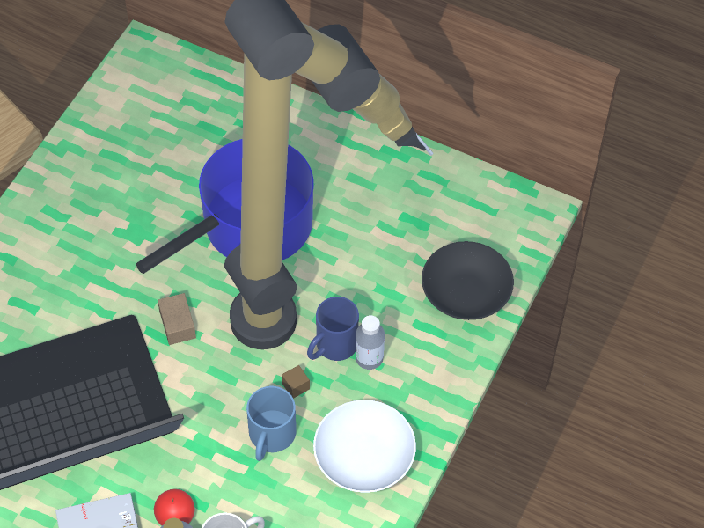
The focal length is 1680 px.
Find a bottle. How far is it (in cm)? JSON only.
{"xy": [370, 343], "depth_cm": 279.3}
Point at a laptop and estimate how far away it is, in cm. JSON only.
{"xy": [78, 400], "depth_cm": 281.3}
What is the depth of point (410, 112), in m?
3.087
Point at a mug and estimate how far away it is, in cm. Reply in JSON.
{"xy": [335, 329], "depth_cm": 290.1}
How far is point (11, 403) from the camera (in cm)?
280.9
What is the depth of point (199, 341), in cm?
289.0
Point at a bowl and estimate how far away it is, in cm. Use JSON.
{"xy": [467, 280], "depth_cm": 295.7}
